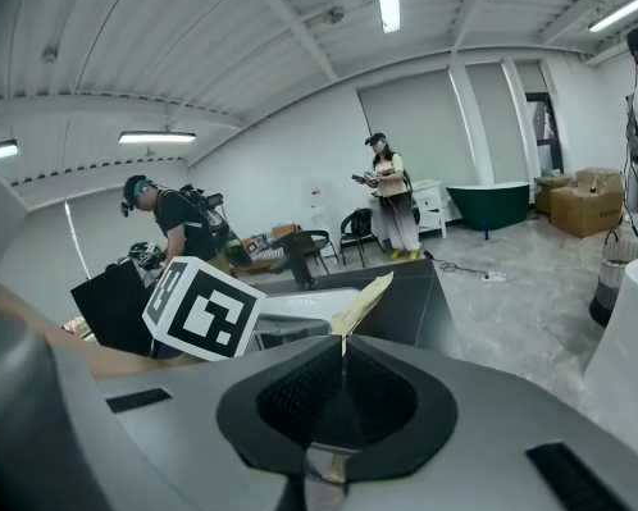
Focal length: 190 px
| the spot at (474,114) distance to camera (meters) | 1.867 |
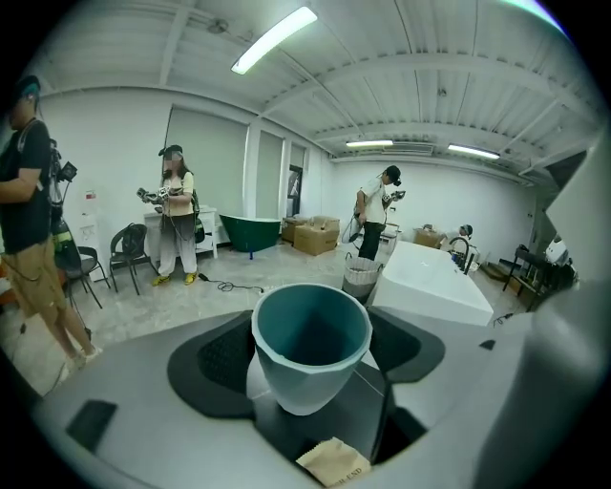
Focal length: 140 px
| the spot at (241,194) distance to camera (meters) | 2.758 |
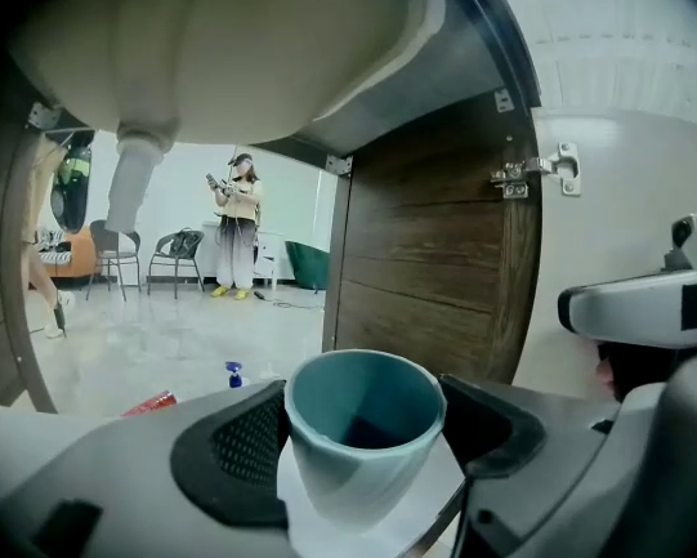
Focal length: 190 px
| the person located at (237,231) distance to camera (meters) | 1.741 |
